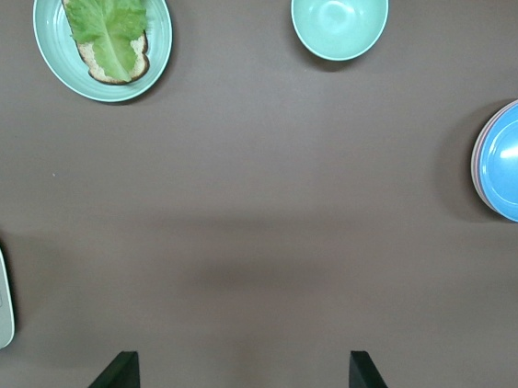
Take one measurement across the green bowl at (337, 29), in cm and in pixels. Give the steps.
Actual span ≈ 12.4 cm
Opposite edges: (295, 30), (383, 30)
Span in pixels = 383 - 295 = 88 px
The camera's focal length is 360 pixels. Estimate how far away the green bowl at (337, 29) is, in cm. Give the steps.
Depth = focal length · actual span / span in pixels = 360 · 12.4 / 88 = 50.7 cm
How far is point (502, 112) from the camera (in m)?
0.550
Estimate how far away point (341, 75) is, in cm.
55.8
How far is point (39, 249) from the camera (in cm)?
61.6
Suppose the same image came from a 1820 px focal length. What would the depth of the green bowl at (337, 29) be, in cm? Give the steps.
Depth = focal length · actual span / span in pixels = 1820 · 12.4 / 88 = 256.5 cm
